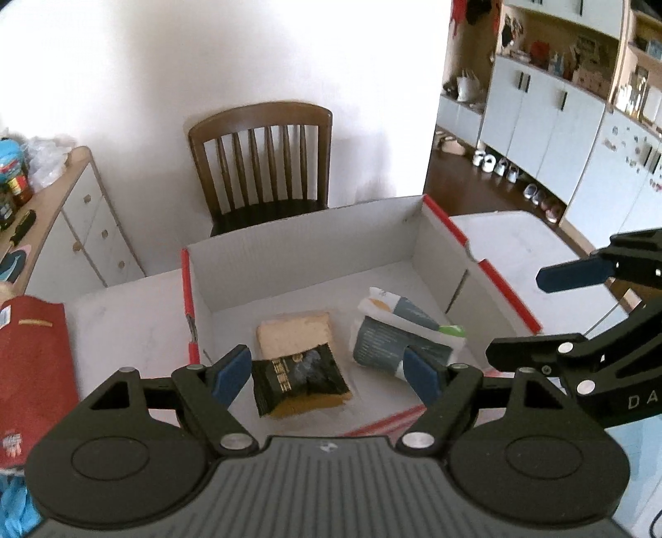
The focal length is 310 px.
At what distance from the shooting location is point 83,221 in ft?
2.094

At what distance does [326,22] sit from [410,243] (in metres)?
0.799

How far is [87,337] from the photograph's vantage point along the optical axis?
1.049 ft

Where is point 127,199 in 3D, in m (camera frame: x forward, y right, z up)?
(0.881, -0.686, 0.262)

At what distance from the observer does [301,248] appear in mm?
336

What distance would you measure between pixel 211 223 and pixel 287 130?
1.453ft

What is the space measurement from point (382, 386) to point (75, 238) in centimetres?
77.0

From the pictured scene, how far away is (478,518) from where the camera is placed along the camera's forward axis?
3.4 cm

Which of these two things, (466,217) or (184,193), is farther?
(184,193)

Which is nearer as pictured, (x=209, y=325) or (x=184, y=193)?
(x=209, y=325)

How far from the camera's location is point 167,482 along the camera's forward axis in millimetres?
42

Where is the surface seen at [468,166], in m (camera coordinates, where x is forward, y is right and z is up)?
(2.248, 1.155, 0.894)

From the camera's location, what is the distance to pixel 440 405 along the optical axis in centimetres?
7.6

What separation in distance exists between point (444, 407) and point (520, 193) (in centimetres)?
253.4

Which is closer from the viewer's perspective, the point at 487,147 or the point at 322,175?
the point at 322,175

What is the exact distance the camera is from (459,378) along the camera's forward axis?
3.67 inches

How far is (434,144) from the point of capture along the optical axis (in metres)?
2.411

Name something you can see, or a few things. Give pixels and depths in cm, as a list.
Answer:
- cardboard box (315, 248): 34.3 cm
- tan packet (295, 335): 31.1 cm
- black packet (299, 380): 24.9 cm
